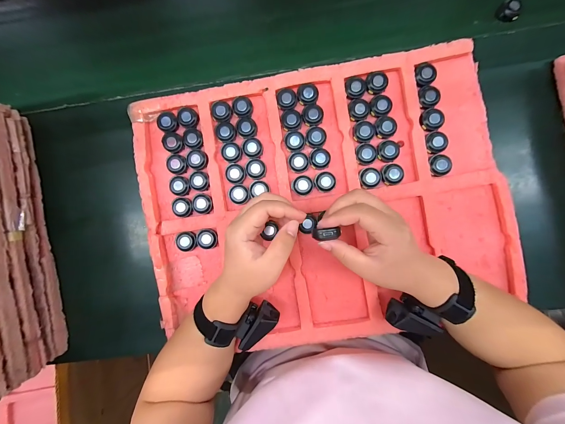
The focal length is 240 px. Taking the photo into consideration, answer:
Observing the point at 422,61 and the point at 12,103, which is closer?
the point at 422,61

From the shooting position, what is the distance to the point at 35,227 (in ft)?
1.18

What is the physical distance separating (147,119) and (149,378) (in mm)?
354

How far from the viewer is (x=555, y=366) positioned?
265mm

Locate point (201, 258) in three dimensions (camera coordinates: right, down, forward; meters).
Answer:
(-0.120, 0.069, 0.356)

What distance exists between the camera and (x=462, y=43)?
329mm

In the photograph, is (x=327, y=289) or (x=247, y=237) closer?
(x=247, y=237)

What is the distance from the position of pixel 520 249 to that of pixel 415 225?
0.13 meters

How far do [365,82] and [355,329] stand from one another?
344mm

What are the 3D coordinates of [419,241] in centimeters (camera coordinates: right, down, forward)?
(19.7, 4.2, 34.3)

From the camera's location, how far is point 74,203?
0.41 meters

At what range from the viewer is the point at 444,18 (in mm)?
376

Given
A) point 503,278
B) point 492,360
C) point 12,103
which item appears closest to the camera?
point 492,360

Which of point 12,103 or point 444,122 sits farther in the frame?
point 12,103

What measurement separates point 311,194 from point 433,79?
0.23 m

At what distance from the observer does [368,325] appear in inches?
13.04

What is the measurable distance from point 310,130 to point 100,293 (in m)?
0.46

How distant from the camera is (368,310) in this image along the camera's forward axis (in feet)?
1.11

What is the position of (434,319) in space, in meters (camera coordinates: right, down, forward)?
(0.178, 0.126, 0.280)

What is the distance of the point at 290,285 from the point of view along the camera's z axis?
1.146 ft

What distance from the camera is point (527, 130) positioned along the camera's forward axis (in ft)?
1.21

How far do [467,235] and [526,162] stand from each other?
165 mm

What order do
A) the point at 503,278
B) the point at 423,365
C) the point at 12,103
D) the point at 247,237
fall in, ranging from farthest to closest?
1. the point at 12,103
2. the point at 423,365
3. the point at 503,278
4. the point at 247,237
